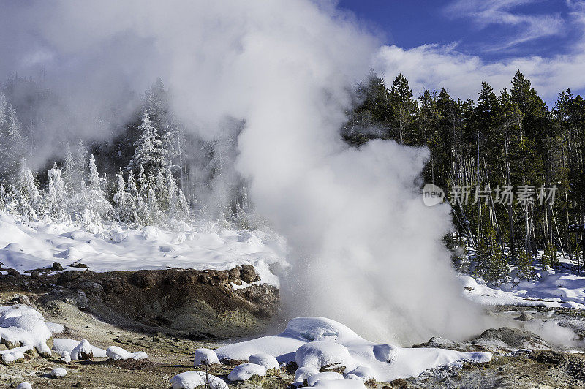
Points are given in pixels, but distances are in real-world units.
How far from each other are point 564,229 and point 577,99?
11225 millimetres

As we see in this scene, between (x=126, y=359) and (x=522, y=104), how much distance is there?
38.5 metres

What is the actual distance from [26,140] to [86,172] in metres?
15.1

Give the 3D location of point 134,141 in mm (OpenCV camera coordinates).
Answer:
(-22648, -7584, 59500)

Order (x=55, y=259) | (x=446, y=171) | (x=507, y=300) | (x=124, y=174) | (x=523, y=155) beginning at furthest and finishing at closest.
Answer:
(x=124, y=174)
(x=446, y=171)
(x=523, y=155)
(x=507, y=300)
(x=55, y=259)

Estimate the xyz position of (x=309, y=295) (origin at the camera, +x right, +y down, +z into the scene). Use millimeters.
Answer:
(546, 3215, 13203)

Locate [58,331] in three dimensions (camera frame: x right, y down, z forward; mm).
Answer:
(-5372, 3152, 9562)

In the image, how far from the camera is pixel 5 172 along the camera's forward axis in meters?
53.0

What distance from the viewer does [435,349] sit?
8.59m

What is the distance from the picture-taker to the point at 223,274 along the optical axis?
48.6 feet

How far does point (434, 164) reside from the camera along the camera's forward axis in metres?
33.7

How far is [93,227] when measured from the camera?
965 inches

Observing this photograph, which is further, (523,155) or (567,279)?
(523,155)

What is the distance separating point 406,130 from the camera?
96.4 ft

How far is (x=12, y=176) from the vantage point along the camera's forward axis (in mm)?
51062

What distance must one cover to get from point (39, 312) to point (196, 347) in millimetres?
3839

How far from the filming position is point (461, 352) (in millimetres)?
8609

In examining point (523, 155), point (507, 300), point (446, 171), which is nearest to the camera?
point (507, 300)

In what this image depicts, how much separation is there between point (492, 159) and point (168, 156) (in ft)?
121

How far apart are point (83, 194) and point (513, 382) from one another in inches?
1436

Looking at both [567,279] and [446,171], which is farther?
[446,171]

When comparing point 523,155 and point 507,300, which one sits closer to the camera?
point 507,300

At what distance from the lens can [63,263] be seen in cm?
1401
